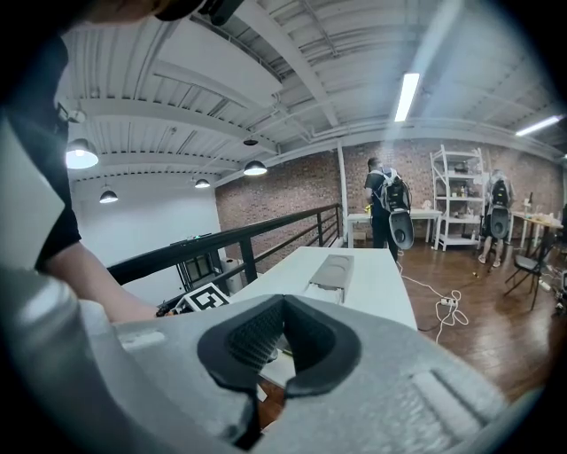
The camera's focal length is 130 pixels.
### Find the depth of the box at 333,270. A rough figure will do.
0.47 m

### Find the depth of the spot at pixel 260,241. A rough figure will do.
4.65 m

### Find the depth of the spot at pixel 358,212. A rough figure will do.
3.02 m

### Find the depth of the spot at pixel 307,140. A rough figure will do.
2.96 m

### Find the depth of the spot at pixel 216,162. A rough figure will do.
3.94 m

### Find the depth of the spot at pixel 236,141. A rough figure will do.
3.08 m

